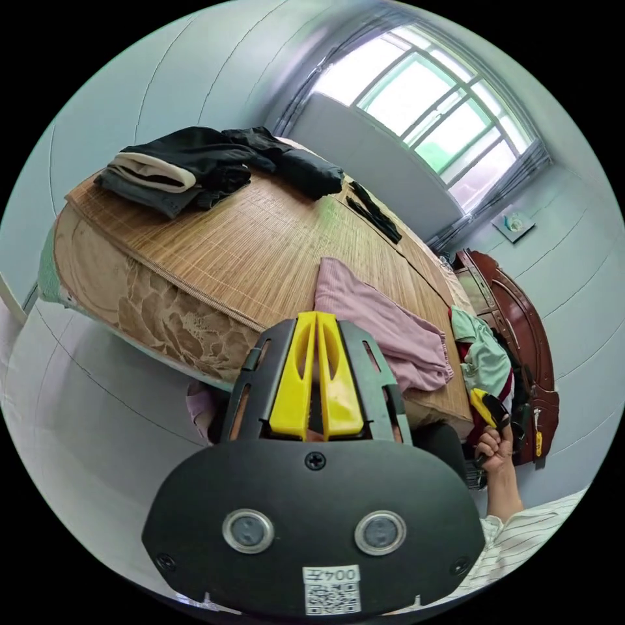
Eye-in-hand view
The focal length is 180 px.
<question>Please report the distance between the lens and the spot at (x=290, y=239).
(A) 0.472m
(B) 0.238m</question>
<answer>A</answer>
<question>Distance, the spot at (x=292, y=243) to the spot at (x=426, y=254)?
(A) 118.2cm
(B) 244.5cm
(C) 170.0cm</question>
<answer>C</answer>
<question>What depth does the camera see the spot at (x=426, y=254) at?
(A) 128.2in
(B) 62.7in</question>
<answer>B</answer>
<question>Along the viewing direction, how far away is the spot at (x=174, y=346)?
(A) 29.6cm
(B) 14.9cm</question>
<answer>A</answer>
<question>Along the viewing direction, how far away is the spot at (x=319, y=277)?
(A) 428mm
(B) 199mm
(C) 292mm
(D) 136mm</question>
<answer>A</answer>
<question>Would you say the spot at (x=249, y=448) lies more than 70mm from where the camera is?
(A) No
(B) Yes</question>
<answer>A</answer>
